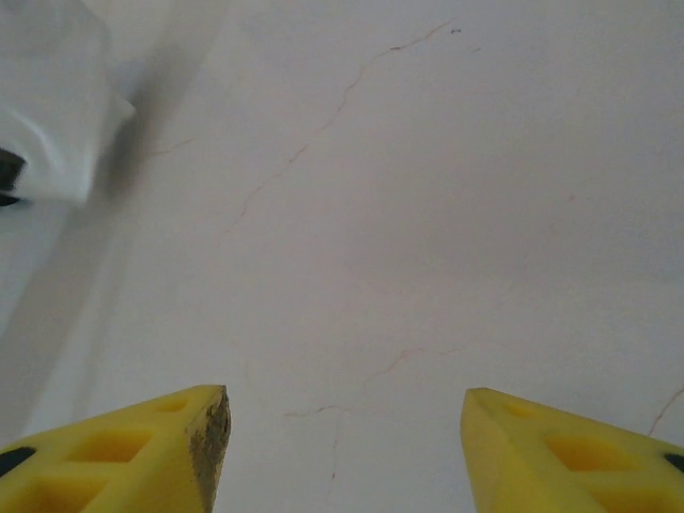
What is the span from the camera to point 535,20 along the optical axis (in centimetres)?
25.1

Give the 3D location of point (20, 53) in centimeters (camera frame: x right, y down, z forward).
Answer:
(-24.8, -15.8, 32.4)

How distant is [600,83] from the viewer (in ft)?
0.73

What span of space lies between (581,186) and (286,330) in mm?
184

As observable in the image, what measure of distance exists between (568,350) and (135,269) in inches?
12.71

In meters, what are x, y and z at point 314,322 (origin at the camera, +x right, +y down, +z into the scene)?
(-0.015, 0.040, 0.257)

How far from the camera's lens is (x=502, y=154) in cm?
23.5

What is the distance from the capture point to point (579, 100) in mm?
224

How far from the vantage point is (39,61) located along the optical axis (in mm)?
332

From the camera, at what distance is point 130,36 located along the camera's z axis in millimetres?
491

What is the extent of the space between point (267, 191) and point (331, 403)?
157 mm

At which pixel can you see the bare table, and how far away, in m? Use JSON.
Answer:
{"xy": [428, 214], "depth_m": 0.244}

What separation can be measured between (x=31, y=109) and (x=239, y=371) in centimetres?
27.3

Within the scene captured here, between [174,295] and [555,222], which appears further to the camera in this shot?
[174,295]

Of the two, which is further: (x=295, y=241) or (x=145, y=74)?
(x=145, y=74)

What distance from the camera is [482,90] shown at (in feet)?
0.83

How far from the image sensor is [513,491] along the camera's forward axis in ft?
0.22

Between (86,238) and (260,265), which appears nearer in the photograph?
(260,265)
